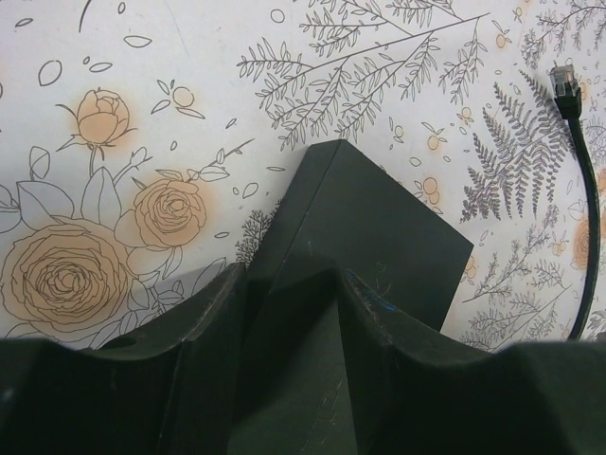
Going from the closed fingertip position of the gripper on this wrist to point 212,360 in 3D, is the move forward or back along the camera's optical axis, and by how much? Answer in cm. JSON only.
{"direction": "back", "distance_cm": 8.0}

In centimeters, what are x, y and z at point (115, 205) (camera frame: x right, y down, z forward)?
(-6.4, -0.9, 13.2)

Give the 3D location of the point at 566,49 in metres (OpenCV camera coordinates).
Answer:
(0.197, -0.131, 0.267)

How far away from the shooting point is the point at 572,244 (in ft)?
0.966

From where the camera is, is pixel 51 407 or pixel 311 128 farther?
pixel 311 128

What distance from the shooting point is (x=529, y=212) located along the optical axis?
261 millimetres

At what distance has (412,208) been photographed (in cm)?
16.9

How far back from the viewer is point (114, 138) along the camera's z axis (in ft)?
0.426

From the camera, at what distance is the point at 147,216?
0.137 metres

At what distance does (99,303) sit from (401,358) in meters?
0.113

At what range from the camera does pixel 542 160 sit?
26.3cm

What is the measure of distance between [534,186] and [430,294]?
0.482ft

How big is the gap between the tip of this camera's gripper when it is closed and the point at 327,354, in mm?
35

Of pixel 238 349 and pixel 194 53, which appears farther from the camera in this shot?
pixel 194 53

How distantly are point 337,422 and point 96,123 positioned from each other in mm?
149

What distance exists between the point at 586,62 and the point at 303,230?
292 millimetres

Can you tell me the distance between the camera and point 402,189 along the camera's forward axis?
165 millimetres

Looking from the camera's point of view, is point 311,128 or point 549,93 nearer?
point 311,128

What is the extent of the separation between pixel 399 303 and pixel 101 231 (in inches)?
4.96

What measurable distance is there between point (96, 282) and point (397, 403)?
4.55 inches

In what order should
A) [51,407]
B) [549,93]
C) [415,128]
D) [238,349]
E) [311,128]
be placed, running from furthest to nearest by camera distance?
[549,93] > [415,128] > [311,128] > [238,349] > [51,407]

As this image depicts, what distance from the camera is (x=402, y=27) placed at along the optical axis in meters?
0.190

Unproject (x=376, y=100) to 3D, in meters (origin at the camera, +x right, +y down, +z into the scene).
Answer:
(0.040, -0.065, 0.185)

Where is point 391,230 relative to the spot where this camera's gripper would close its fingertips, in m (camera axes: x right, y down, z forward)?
(0.043, -0.018, 0.014)

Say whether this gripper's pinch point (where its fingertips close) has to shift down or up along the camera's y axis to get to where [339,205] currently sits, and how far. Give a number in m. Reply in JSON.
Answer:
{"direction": "up", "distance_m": 0.028}

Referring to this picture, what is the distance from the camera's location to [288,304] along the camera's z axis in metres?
0.140

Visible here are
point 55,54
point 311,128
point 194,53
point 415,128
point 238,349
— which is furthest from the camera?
point 415,128
